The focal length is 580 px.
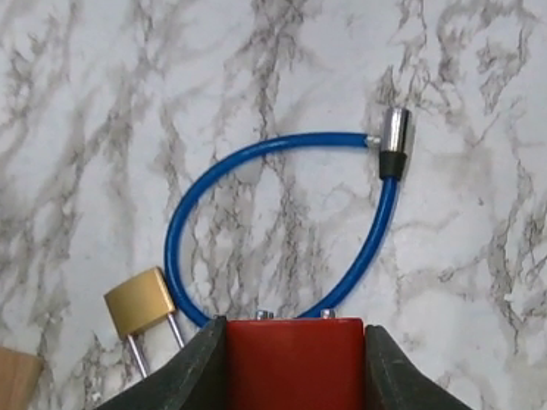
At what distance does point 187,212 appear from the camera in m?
0.538

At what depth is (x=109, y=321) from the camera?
528 mm

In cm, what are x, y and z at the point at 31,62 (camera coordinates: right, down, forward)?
(-26.3, -15.4, 67.1)

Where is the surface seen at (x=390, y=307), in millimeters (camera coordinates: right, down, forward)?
(95, 83, 457)

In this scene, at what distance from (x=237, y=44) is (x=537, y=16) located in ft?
0.931

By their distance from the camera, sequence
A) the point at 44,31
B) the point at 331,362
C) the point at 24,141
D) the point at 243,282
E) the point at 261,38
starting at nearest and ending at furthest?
the point at 331,362, the point at 243,282, the point at 261,38, the point at 24,141, the point at 44,31

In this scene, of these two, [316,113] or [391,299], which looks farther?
[316,113]

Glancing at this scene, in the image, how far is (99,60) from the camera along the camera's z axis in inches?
25.33

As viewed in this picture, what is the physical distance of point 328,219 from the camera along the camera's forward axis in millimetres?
500

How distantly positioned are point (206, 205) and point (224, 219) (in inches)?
0.94

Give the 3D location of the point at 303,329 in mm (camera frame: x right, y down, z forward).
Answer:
(7, 29, 130)

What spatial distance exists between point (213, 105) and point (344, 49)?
136mm

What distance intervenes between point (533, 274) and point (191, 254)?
29.2cm

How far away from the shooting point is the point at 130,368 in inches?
19.87

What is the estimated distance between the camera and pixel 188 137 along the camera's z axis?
1.884 feet

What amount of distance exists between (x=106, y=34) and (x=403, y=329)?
44.7cm

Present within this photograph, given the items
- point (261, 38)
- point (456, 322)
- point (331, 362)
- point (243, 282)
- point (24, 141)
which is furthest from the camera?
point (24, 141)

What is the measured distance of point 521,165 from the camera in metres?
0.467

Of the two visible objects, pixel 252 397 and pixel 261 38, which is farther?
pixel 261 38

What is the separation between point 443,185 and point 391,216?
5.1cm

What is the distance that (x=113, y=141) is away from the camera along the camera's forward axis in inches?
23.59

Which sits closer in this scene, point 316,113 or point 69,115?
point 316,113

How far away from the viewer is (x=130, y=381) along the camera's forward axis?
1.642 ft
